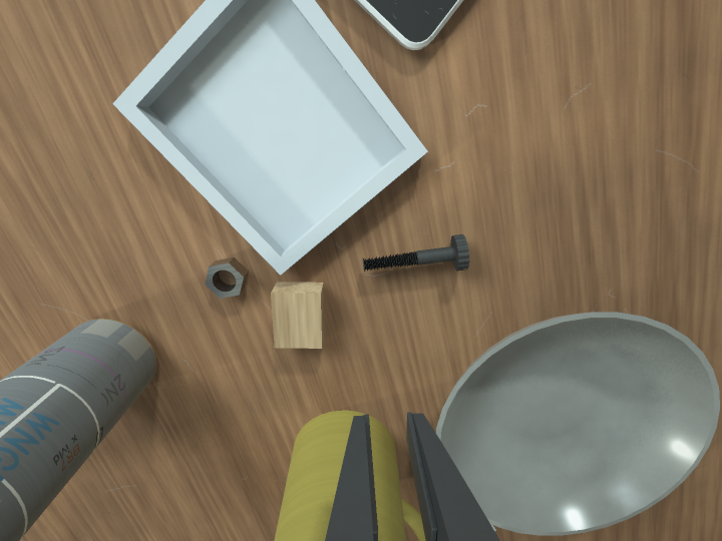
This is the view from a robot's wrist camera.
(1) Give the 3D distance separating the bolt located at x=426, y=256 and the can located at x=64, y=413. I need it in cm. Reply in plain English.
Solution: The Euclidean distance from the bolt located at x=426, y=256 to the can located at x=64, y=413 measures 18.1 cm.
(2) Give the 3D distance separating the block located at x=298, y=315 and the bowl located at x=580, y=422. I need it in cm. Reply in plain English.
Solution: The Euclidean distance from the block located at x=298, y=315 to the bowl located at x=580, y=422 measures 19.8 cm.
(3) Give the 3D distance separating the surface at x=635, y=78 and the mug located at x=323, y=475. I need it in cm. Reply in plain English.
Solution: The Euclidean distance from the surface at x=635, y=78 to the mug located at x=323, y=475 measures 25.5 cm.
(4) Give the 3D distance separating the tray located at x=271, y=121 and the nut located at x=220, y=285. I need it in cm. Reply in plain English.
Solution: The Euclidean distance from the tray located at x=271, y=121 to the nut located at x=220, y=285 measures 9.3 cm.
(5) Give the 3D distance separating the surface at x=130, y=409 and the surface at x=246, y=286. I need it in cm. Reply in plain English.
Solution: The Euclidean distance from the surface at x=130, y=409 to the surface at x=246, y=286 measures 12.1 cm.
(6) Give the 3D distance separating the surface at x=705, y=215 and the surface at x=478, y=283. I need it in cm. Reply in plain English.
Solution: The Euclidean distance from the surface at x=705, y=215 to the surface at x=478, y=283 measures 12.6 cm.
